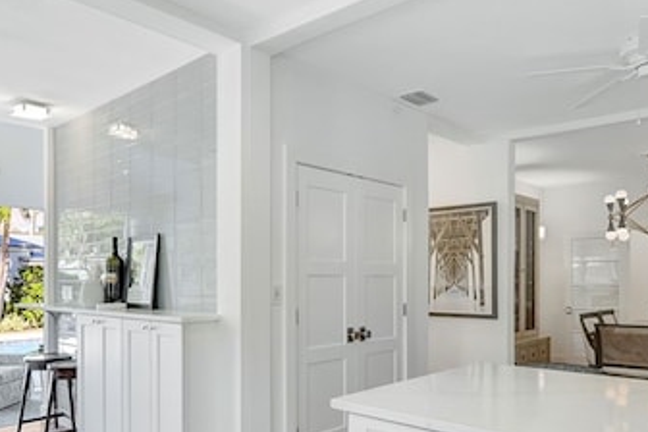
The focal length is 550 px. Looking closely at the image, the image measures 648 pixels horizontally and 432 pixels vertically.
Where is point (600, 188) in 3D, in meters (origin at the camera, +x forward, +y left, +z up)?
(8.66, -4.17, 0.36)

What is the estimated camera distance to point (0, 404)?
5.28 m

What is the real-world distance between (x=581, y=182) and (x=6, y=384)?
8188 mm

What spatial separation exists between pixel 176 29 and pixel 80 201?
2424 millimetres

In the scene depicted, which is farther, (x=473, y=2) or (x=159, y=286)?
(x=159, y=286)

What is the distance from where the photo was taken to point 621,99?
454 cm

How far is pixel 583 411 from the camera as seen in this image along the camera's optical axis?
1670 millimetres

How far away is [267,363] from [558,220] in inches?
281

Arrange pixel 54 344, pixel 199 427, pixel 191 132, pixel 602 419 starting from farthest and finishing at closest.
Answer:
pixel 54 344 > pixel 191 132 > pixel 199 427 > pixel 602 419

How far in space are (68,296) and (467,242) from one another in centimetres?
392

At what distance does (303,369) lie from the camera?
3.45 metres

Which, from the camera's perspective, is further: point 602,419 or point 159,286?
point 159,286

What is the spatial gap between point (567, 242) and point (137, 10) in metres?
7.84

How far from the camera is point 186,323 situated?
9.76 feet

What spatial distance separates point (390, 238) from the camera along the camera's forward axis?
4.24 meters

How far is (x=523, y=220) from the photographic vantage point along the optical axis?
24.9ft

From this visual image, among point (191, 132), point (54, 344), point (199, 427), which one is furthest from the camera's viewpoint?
point (54, 344)

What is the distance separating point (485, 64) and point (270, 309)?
7.05ft

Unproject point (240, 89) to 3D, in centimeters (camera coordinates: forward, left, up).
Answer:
(328, 49, 70)

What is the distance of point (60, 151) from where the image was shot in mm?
5240

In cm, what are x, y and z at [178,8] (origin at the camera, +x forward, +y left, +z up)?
(299, 76, 105)

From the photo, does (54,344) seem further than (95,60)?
Yes

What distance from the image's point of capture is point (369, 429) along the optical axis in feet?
5.72
